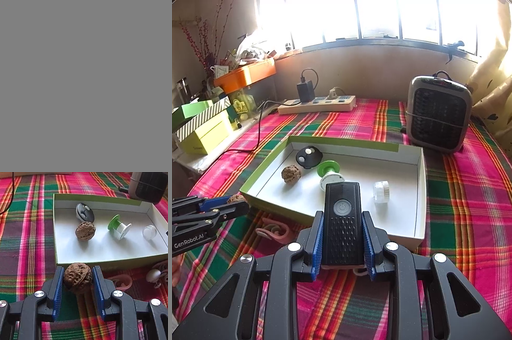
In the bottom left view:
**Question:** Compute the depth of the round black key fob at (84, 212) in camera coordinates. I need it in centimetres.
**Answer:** 22.1 cm from the camera.

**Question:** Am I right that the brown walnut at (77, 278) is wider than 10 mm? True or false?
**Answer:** true

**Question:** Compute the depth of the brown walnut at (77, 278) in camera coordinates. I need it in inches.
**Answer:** Somewhere near 4.0 in.

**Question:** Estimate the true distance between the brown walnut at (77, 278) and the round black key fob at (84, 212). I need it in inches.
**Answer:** That's roughly 5.6 in.

